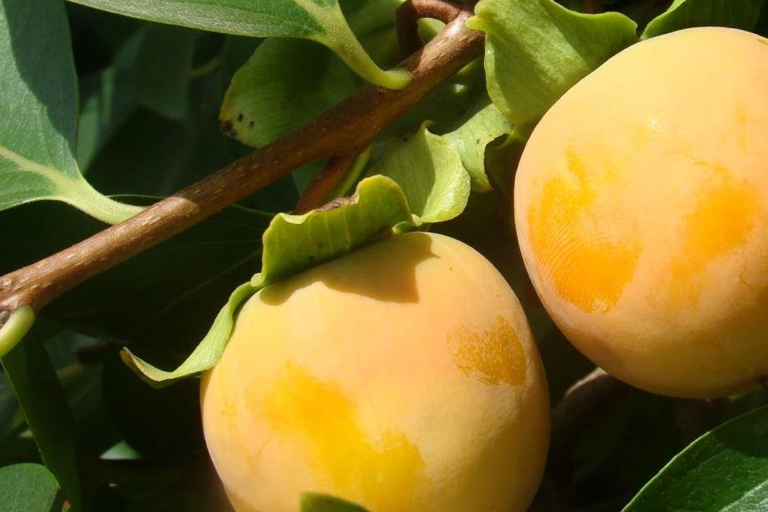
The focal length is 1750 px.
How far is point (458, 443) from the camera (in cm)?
26.1
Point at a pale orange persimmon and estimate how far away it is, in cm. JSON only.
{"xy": [701, 212], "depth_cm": 25.7}
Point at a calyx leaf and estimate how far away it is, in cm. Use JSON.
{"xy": [292, 260], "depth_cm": 27.9}
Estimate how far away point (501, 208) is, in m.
0.313
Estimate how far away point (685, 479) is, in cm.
27.9
